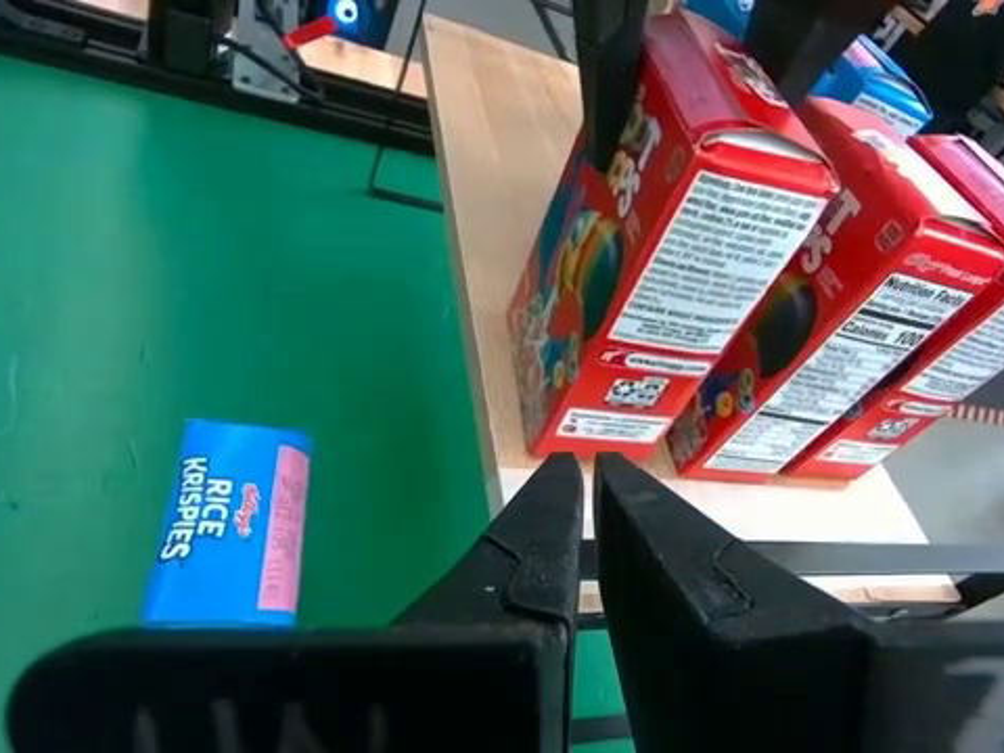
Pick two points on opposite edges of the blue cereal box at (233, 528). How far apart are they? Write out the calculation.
Physical size: about 3.8 cm
Opposite edges: (165, 521), (303, 536)
Apparent size = sqrt((303 - 165)^2 + (536 - 521)^2) = 139 px
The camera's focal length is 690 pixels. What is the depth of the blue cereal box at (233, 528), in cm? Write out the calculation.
Depth = focal length * physical size / apparent size = 690 * 3.8 / 139 = 18.9 cm
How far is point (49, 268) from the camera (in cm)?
37.6
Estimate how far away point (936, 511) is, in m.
1.943
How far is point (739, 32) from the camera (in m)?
0.246
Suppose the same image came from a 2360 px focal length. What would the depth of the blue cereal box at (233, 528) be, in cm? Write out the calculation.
Depth = focal length * physical size / apparent size = 2360 * 3.8 / 139 = 64.5 cm
